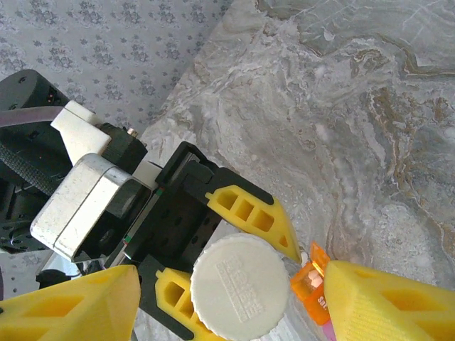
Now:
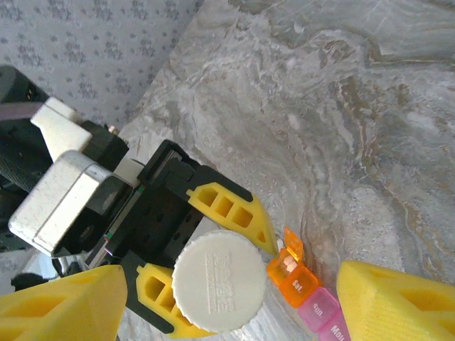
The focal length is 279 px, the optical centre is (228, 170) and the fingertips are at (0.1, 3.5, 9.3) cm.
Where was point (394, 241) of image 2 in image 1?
[427, 263]
